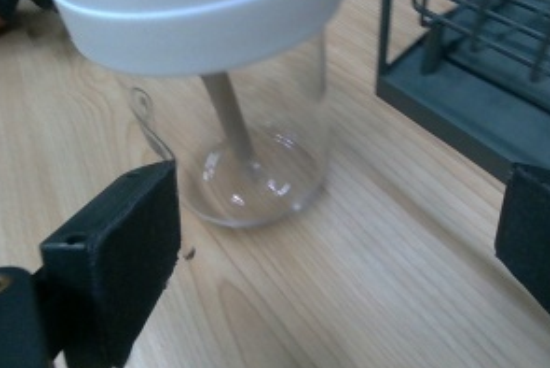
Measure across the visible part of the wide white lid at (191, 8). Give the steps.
Physical span ≈ 7.5 cm
Edges: (58, 8), (336, 8)
Apparent span = 336 - 58 = 278 px
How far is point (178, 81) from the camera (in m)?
0.111
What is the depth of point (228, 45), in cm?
9.8
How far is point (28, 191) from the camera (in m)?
0.199
